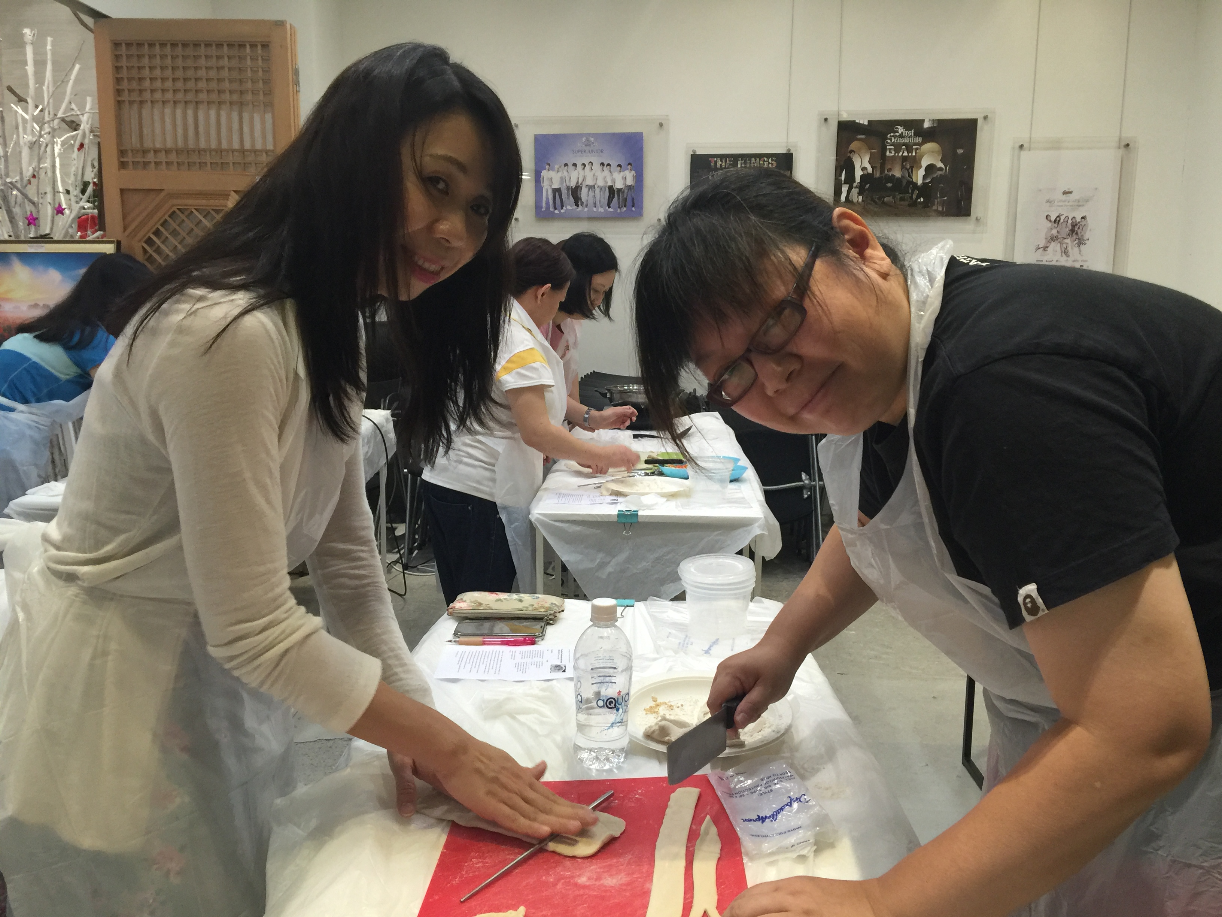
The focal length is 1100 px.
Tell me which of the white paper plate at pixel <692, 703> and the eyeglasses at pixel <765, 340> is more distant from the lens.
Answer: white paper plate
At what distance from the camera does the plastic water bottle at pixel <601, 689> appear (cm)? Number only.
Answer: 126.4
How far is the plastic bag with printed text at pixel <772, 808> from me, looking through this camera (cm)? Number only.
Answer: 111.3
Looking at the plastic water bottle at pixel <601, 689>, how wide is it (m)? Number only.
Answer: 0.066
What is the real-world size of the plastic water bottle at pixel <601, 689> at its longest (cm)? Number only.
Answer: 19.5
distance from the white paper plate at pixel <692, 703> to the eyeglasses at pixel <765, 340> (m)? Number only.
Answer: 0.553
